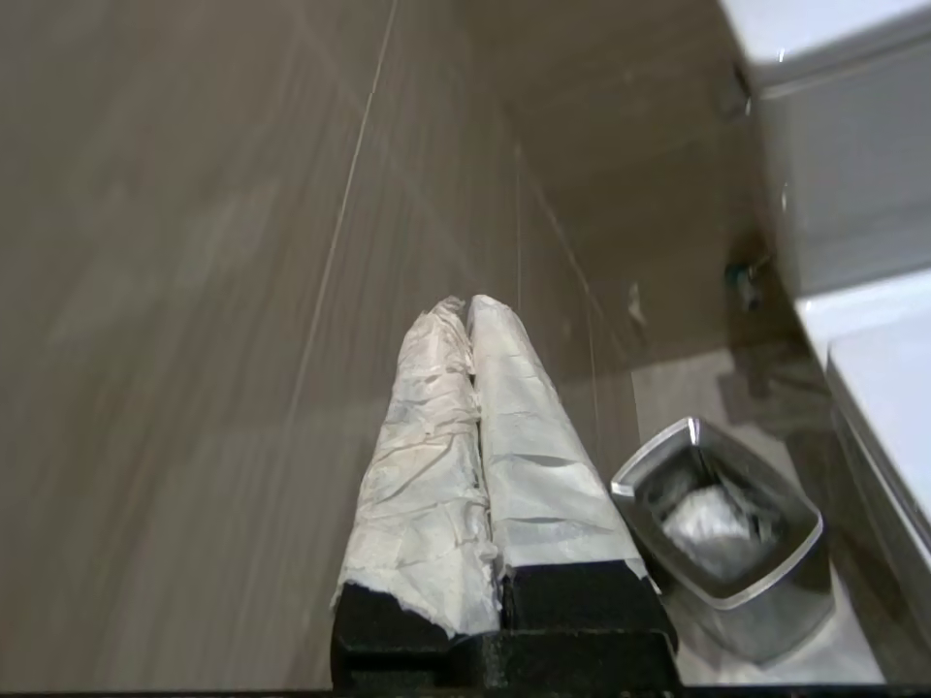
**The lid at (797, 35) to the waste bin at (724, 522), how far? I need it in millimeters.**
Looks like 632 millimeters.

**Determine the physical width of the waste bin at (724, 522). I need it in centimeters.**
18.6 centimeters

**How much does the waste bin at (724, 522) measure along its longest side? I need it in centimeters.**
Around 32.9 centimeters, longest side.

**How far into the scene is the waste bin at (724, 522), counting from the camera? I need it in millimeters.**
Approximately 871 millimeters.

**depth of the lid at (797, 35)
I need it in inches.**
19.0 inches from the camera.

